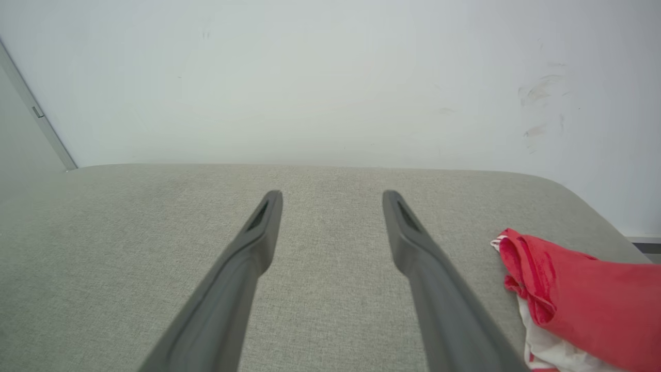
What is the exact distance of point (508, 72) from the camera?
52.1cm

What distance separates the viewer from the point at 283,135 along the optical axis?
673 millimetres

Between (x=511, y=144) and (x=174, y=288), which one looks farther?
(x=511, y=144)

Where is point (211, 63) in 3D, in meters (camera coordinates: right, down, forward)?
(-0.286, -0.289, 0.605)

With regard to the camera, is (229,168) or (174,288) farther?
(229,168)

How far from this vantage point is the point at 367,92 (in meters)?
0.585

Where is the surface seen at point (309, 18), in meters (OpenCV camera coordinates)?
(-0.041, -0.345, 0.527)

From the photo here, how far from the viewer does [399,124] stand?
2.008ft

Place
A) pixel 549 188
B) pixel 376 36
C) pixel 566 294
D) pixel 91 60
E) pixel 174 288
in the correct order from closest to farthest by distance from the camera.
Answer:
1. pixel 566 294
2. pixel 174 288
3. pixel 549 188
4. pixel 376 36
5. pixel 91 60

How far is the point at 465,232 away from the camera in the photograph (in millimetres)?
316

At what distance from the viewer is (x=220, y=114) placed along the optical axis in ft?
2.203

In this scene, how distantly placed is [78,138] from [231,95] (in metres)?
0.612

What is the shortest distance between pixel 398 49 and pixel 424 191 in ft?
1.063

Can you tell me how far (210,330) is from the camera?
55mm

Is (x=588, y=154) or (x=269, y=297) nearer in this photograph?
(x=269, y=297)

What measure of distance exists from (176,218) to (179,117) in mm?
449

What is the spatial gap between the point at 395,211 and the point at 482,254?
255 millimetres

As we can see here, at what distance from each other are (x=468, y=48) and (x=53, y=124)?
123.9 centimetres

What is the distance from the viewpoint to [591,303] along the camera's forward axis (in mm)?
185

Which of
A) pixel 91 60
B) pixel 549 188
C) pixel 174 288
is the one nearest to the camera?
pixel 174 288

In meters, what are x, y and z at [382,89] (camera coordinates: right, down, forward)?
(0.124, -0.212, 0.577)

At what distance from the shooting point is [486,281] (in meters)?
0.254
